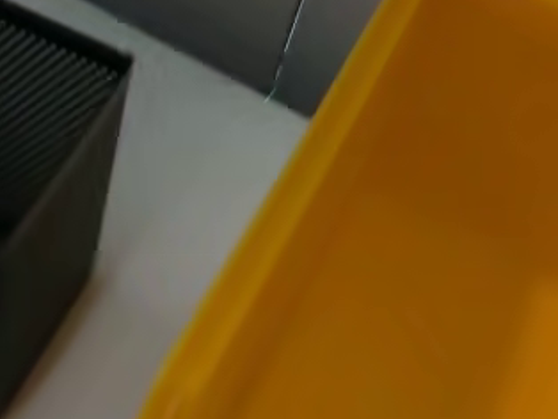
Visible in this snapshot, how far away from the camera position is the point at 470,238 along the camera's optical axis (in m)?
0.424

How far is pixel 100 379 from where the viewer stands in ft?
1.176

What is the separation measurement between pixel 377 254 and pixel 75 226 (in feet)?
0.444

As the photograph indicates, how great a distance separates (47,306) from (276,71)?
213 mm

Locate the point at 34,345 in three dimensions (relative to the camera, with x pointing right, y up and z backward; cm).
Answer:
(-7.7, -4.3, -33.8)

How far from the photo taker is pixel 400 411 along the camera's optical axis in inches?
14.75

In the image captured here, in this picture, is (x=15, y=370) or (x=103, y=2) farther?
(x=103, y=2)

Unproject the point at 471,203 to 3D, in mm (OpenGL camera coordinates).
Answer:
(74, 2, -414)

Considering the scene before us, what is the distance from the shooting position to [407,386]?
381mm

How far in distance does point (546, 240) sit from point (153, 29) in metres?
0.213

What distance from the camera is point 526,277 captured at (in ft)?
1.377

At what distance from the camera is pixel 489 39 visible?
0.364 meters

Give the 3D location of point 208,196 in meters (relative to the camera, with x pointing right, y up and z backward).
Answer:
(-0.027, 0.005, -0.413)

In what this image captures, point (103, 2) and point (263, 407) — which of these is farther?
point (103, 2)

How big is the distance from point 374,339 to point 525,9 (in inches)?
4.97

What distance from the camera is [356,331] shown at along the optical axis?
38.9 cm

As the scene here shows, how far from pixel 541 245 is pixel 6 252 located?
22.6cm

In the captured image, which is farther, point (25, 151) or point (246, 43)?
point (246, 43)

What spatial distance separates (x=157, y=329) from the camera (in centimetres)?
37.4

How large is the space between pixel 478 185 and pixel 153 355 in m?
0.138

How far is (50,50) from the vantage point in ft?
0.988

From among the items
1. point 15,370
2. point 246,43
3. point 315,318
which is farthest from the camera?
point 246,43

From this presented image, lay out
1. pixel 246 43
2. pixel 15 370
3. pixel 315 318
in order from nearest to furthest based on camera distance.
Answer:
pixel 15 370 < pixel 315 318 < pixel 246 43
